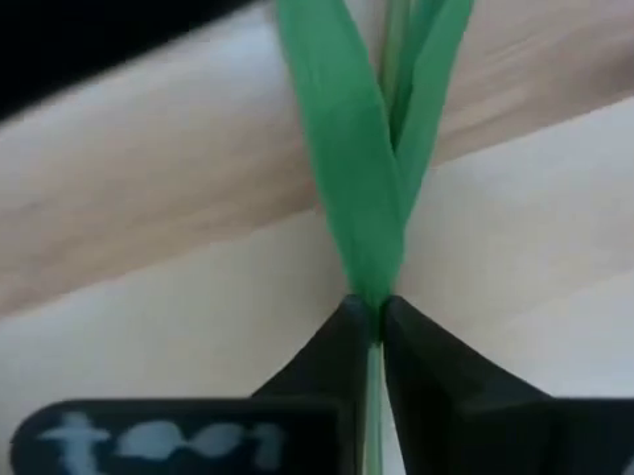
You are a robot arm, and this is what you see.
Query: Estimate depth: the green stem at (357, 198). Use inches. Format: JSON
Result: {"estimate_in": 4.2}
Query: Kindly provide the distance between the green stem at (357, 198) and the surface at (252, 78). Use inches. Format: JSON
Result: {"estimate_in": 1.5}
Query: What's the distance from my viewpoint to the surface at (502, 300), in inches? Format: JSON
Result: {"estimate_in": 4.6}
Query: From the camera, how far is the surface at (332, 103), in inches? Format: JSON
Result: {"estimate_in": 4.0}
